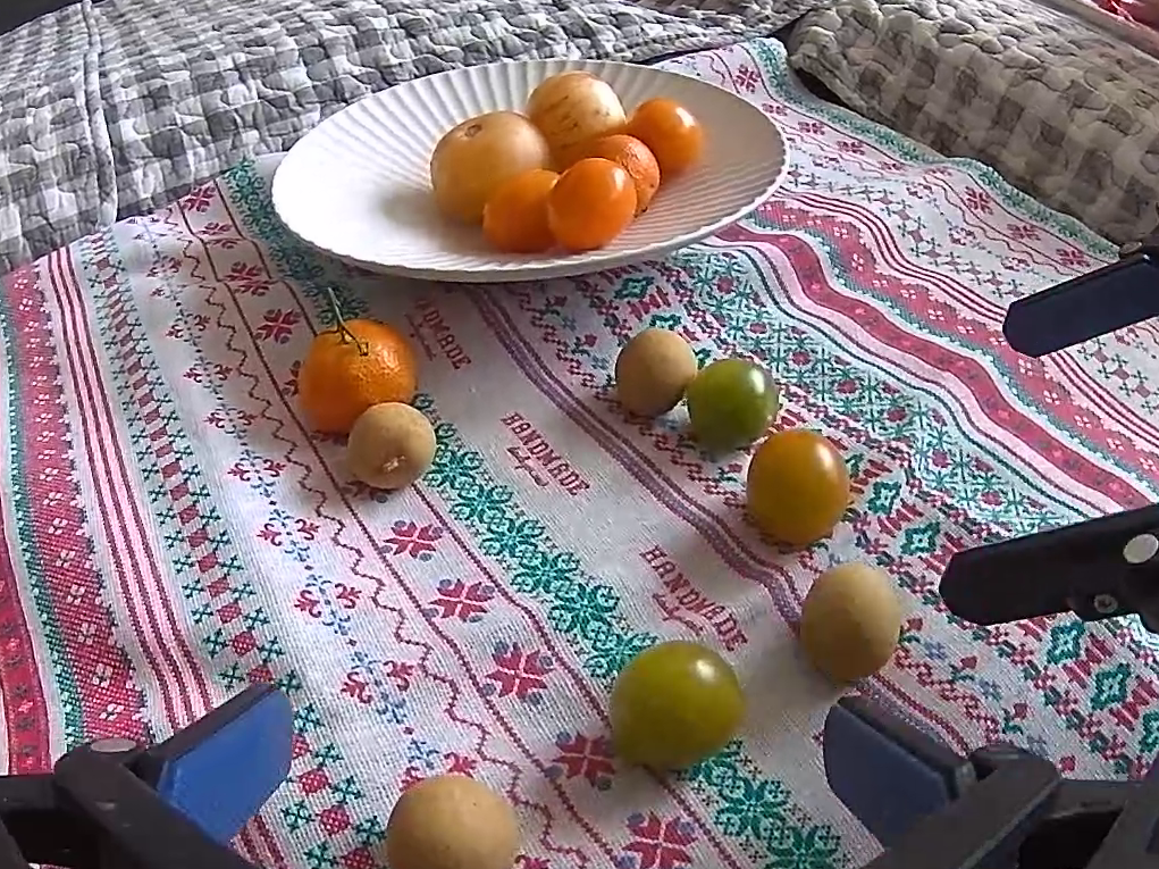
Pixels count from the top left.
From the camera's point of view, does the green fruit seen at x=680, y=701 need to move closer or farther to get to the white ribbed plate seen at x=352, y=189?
Farther.
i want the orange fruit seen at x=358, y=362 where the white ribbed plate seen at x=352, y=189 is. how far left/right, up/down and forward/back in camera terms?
Left by 2.8 cm, up by 9.3 cm and forward by 8.9 cm.
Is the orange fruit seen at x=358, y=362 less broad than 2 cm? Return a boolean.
False
